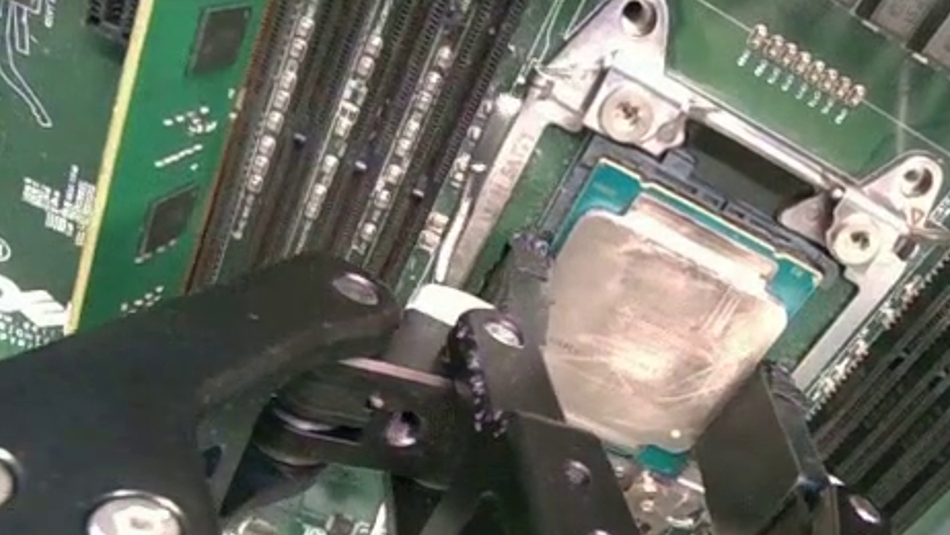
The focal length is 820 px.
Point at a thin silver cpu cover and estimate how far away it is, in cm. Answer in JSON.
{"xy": [665, 313], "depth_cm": 14.3}
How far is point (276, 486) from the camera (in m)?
0.10
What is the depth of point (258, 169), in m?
0.14
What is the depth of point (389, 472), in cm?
10.6
